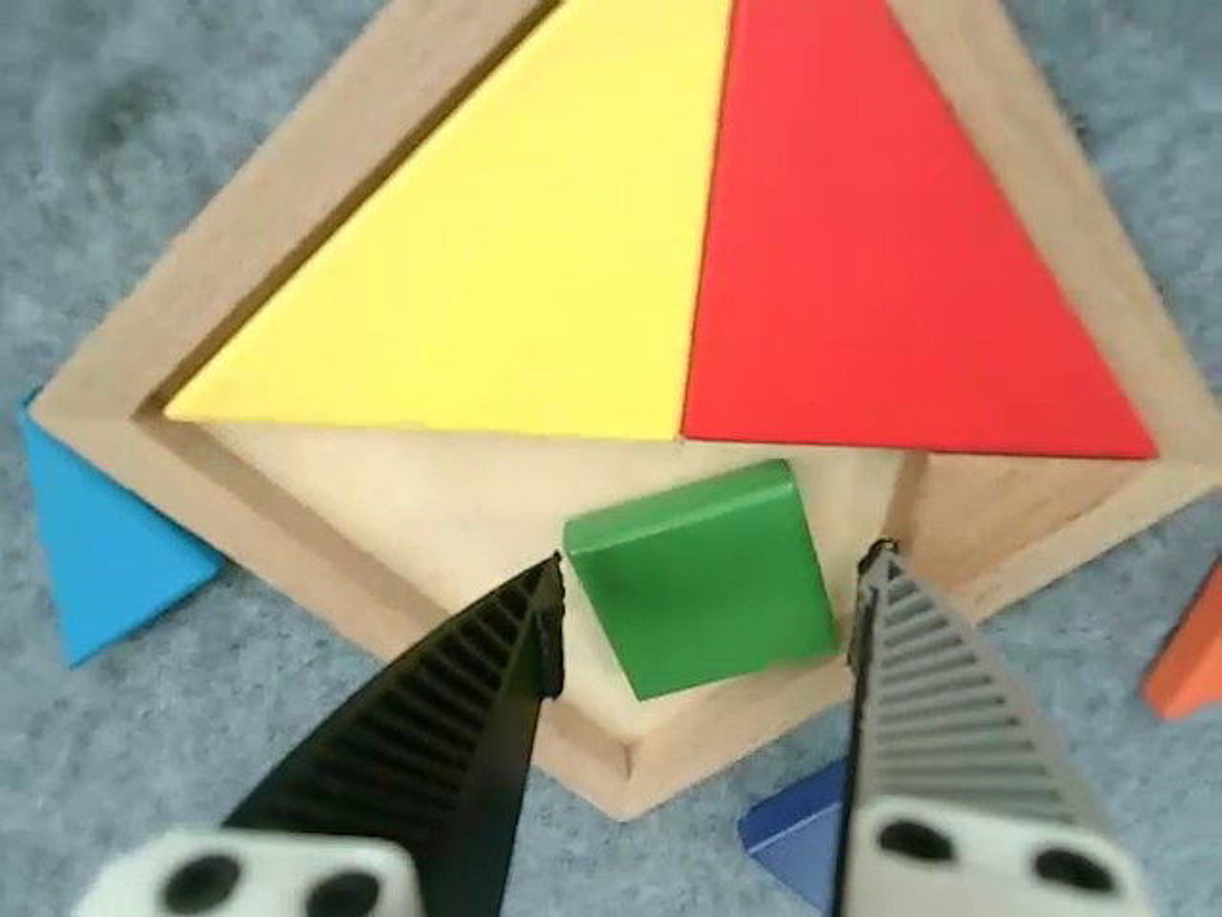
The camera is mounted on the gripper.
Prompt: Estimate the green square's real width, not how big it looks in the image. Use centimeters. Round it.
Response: 3 centimeters.

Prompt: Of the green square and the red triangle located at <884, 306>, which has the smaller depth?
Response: The red triangle.

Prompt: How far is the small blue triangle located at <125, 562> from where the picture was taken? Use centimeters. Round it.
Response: 13 centimeters.

